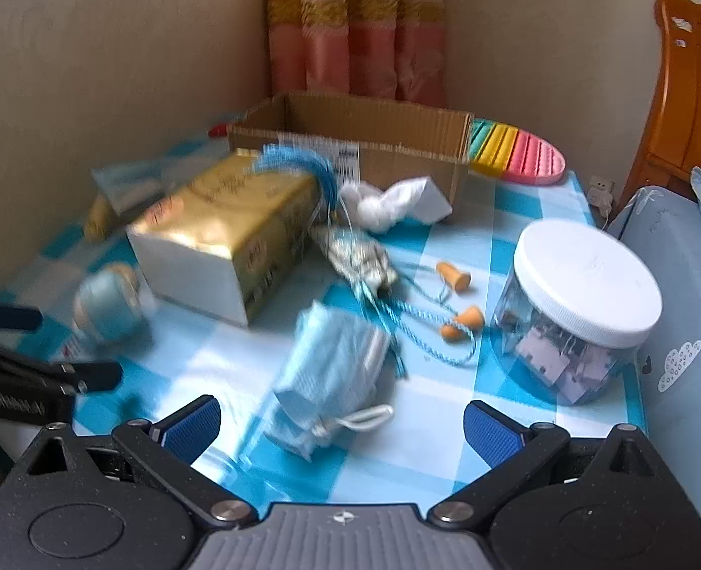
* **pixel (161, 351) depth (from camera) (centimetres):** 22.0
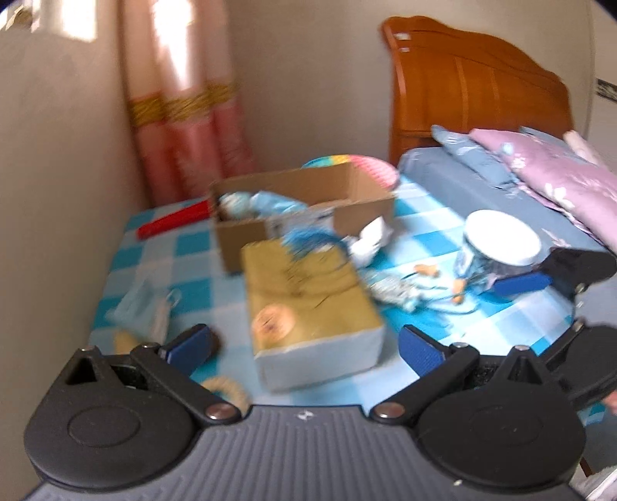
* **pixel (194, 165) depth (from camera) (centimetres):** 53.2
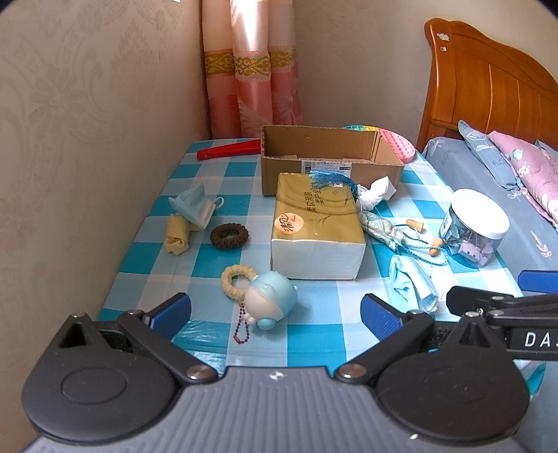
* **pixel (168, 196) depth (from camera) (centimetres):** 41.5
